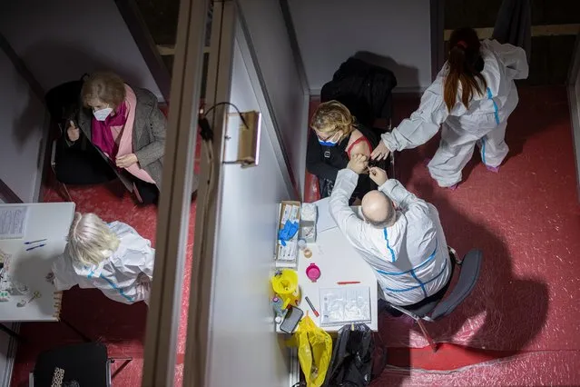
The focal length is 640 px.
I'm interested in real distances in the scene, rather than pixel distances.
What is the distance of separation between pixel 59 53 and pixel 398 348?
2712 millimetres

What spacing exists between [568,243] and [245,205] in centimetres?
217

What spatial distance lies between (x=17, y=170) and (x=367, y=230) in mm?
2565

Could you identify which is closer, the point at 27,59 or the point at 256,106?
the point at 256,106

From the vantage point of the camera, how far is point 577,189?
153 inches

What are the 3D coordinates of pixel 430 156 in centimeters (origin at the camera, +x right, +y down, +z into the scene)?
(91, -24, 411)

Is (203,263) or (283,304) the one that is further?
(283,304)

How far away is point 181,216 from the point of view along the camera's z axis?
210cm

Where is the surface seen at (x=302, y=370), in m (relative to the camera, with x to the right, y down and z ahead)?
(0.06, 0.89, 3.19)

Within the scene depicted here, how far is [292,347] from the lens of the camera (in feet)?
11.5

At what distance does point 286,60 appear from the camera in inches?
143

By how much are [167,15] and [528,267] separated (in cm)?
260

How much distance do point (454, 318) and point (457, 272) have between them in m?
0.28

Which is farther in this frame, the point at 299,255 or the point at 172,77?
the point at 299,255

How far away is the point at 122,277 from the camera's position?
3139 millimetres

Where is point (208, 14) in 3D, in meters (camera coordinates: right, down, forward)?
(-0.31, -0.68, 2.43)

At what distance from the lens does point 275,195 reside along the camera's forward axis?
333 cm

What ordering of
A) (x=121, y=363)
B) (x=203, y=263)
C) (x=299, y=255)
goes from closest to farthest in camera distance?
(x=203, y=263)
(x=299, y=255)
(x=121, y=363)

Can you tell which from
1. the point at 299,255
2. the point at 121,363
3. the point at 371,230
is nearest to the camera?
the point at 371,230

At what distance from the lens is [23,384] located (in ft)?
12.9

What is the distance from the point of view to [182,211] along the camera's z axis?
2104 millimetres

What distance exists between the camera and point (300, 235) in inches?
128

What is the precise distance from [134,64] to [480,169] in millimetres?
2269
